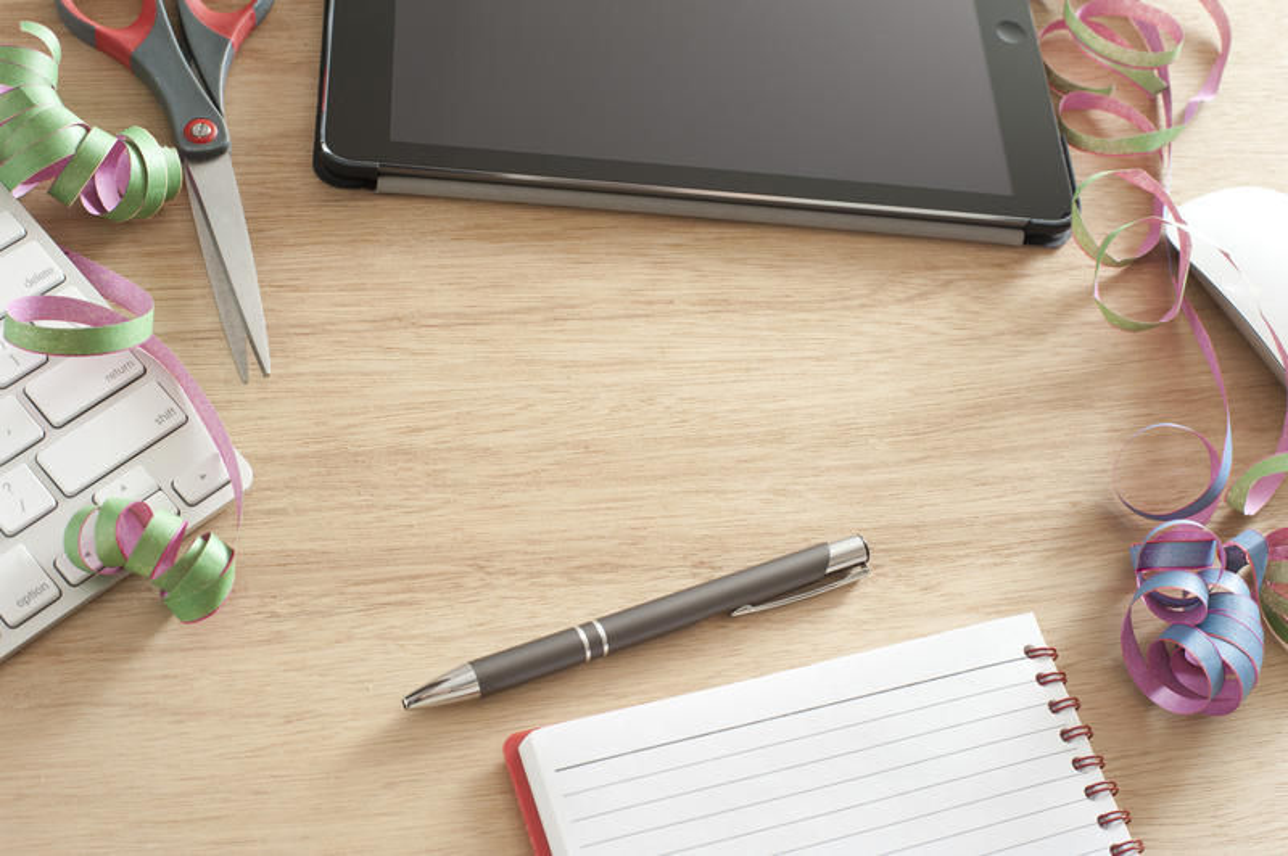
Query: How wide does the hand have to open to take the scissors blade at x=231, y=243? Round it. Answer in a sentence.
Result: To fit around the scissors blade at x=231, y=243, the fingers should spread 0.01 meters.
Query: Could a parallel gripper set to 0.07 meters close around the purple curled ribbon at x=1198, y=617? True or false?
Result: True
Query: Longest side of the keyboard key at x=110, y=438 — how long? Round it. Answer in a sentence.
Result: The object referred to as the keyboard key at x=110, y=438 is roughly 0.04 meters long.
